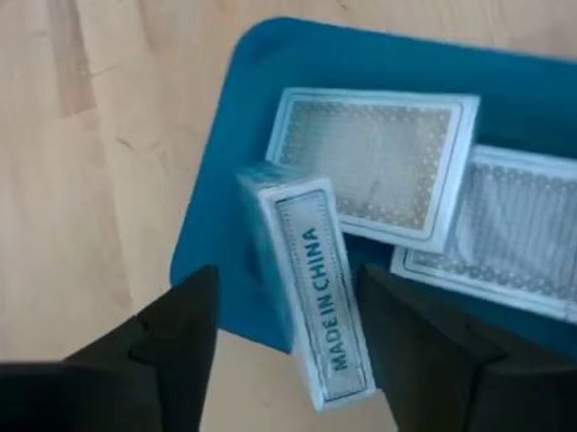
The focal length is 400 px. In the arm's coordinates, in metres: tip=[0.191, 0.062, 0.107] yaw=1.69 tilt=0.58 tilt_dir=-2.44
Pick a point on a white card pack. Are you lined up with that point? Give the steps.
White card pack: at (307, 277)
Going straight down, the gripper lands at: (286, 279)
Gap right in the image ≈ 0.006 m
Gap up in the image ≈ 0.001 m
Image right, in the arm's axes = (cos(yaw), sin(yaw)) = (cos(1.69), sin(1.69)) = (-0.119, 0.993)
Image up, in the arm's axes = (-sin(yaw), cos(yaw)) = (-0.993, -0.119)
Move = gap right · image right + gap up · image up = 0.006 · (-0.119, 0.993) + 0.001 · (-0.993, -0.119) = (-0.002, 0.006) m
New position = tip + move = (0.191, 0.062) + (-0.002, 0.006) = (0.189, 0.068) m
Distance to move = √((-0.002)² + 0.006²) = 0.006 m
Lined up (within 0.02 m)? 0.006 < 0.02, so yes
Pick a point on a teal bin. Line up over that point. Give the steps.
Teal bin: at (220, 234)
Going straight down, the gripper lands at: (286, 279)
Gap right in the image ≈ -0.041 m
Gap up in the image ≈ 0.016 m
Image right, in the arm's axes = (cos(yaw), sin(yaw)) = (cos(1.69), sin(1.69)) = (-0.119, 0.993)
Image up, in the arm's axes = (-sin(yaw), cos(yaw)) = (-0.993, -0.119)
Move = gap right · image right + gap up · image up = -0.041 · (-0.119, 0.993) + 0.016 · (-0.993, -0.119) = (-0.011, -0.043) m
New position = tip + move = (0.191, 0.062) + (-0.011, -0.043) = (0.180, 0.019) m
Distance to move = √((-0.011)² + (-0.043)²) = 0.044 m
Lined up before the move (within 0.02 m)? 0.044 ≥ 0.02, so no
